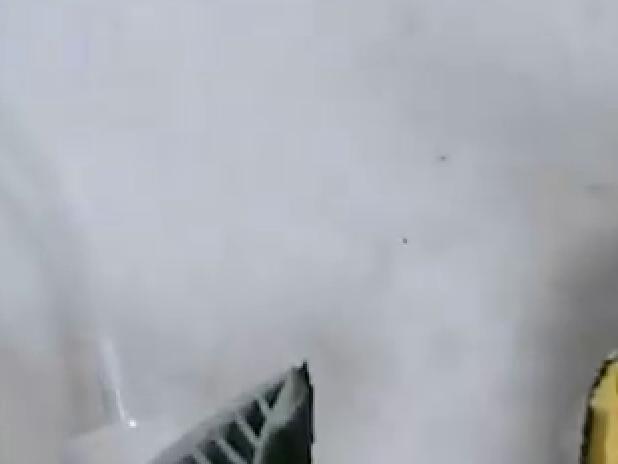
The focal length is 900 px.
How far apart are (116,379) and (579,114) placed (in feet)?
0.375

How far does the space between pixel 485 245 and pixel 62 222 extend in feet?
0.296

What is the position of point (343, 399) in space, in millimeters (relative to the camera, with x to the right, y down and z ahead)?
(7, 33, 178)

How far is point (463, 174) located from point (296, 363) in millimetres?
55

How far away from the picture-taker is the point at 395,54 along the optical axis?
20.7cm

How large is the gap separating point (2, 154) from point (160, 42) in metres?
0.043

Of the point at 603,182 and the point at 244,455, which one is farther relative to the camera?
the point at 603,182

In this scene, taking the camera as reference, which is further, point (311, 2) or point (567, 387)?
point (311, 2)

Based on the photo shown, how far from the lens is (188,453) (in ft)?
0.362

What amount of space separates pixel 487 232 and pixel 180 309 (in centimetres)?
6.6

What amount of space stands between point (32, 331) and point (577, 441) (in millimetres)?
112

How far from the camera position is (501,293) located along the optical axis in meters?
0.184

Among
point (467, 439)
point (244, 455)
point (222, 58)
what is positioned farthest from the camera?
point (222, 58)

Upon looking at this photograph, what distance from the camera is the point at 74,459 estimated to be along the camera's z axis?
0.178 metres

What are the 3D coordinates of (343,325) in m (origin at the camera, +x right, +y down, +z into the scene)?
(0.007, 0.019, 0.184)

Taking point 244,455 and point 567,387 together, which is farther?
point 567,387

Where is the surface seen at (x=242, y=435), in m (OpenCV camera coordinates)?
(-0.008, 0.026, 0.114)

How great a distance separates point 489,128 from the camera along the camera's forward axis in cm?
19.8

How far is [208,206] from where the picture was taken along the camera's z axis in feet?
0.644

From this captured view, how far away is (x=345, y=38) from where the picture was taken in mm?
210

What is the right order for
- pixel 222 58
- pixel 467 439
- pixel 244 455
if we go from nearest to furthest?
pixel 244 455 < pixel 467 439 < pixel 222 58

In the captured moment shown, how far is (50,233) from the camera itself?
0.196 meters

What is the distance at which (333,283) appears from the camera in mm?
187
